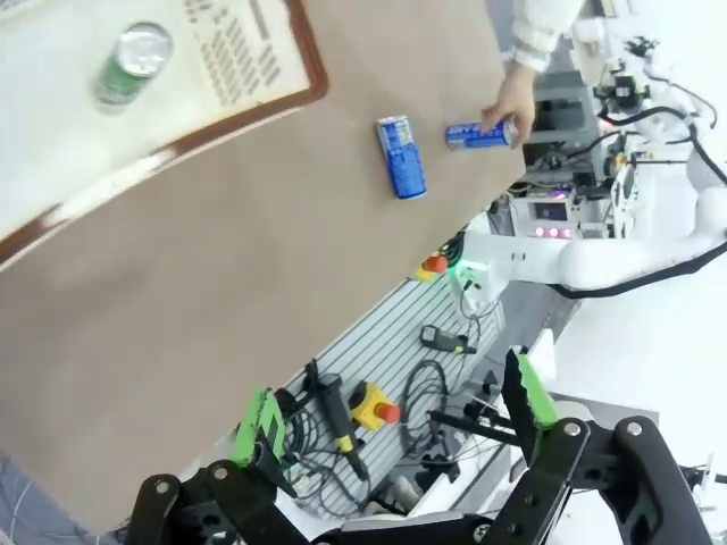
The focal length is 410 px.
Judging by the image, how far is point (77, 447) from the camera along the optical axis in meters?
0.362

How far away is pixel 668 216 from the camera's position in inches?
86.88

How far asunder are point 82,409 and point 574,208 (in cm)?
300.5

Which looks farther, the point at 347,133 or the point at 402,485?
the point at 402,485

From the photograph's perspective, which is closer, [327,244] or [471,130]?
[327,244]

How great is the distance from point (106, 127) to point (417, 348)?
0.822m

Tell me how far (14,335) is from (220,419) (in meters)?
0.282

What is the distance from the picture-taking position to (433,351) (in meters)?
1.038

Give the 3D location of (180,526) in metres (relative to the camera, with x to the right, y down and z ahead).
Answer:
(-0.047, 0.063, 0.085)

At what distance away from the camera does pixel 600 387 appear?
2.846m

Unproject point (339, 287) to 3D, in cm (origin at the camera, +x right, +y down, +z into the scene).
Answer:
(-3.9, 1.3, 61.8)

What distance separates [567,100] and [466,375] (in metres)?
2.079

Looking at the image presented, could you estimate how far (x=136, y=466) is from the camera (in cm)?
41.4

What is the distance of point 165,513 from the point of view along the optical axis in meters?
0.081

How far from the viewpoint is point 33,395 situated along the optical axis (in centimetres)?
32.5

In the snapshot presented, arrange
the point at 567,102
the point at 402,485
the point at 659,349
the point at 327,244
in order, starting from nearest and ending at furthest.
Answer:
the point at 327,244
the point at 402,485
the point at 567,102
the point at 659,349

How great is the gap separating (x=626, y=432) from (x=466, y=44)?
2.986 feet

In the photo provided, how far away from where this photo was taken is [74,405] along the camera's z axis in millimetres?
360

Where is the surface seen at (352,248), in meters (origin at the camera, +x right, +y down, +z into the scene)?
(-0.019, -0.048, 0.627)

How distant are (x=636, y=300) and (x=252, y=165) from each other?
3.872 m

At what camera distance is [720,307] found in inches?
101.72

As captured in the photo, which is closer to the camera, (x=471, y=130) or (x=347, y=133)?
(x=347, y=133)

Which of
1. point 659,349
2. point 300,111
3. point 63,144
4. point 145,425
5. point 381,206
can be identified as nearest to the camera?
point 63,144
